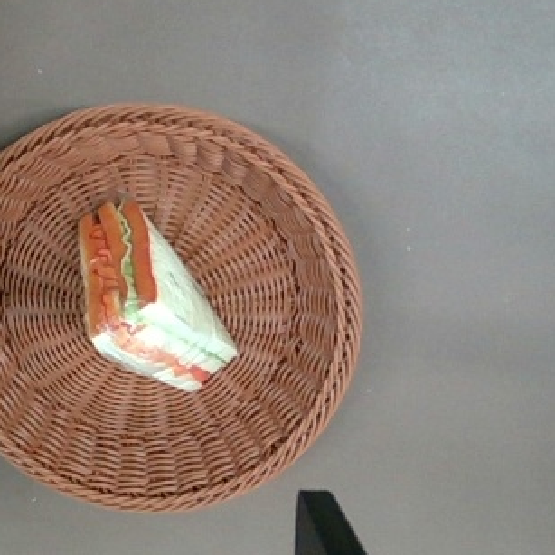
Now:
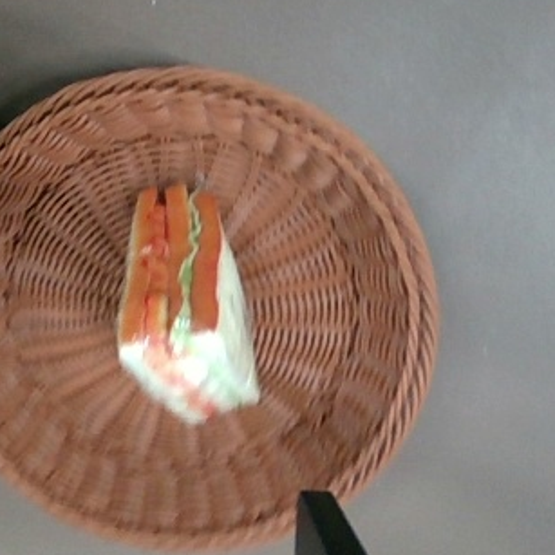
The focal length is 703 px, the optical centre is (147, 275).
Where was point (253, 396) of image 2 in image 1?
[232, 352]
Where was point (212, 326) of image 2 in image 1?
[153, 298]
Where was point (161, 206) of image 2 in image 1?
[98, 225]
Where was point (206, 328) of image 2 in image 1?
[149, 301]
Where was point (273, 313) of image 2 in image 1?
[222, 279]
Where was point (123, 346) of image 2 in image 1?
[94, 338]
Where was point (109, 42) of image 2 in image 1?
[17, 113]
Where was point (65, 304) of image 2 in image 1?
[57, 331]
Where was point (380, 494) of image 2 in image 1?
[373, 398]
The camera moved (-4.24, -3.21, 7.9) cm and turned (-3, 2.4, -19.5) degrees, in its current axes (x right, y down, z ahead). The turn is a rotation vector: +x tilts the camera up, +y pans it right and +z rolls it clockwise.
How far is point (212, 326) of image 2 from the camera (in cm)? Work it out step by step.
Match in image 1: (153, 298)
Lens distortion: small
Without the rotation = (153, 298) rotated by (3, -2.4, 19.5) degrees = (122, 258)
Shift in x = 122 - 212 = -90 px
Pixels from centre = 122 - 147 = -25 px
Depth = (focal length * move right - pixels from centre * move ahead) / shift = (703 * (-4.24) - (-25) * 7.9) / (-90) = (-2980.72 - (-197.5)) / (-90) = -2783.22 / (-90) = 30.9 cm
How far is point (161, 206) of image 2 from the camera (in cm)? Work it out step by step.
Match in image 1: (98, 225)
Lens distortion: small
Without the rotation = (98, 225) rotated by (3, -2.4, 19.5) degrees = (94, 170)
Shift in x = 94 - 161 = -67 px
Pixels from centre = 94 - 147 = -53 px
Depth = (focal length * move right - pixels from centre * move ahead) / shift = (703 * (-4.24) - (-53) * 7.9) / (-67) = (-2980.72 - (-418.7)) / (-67) = -2562.02 / (-67) = 38.2 cm
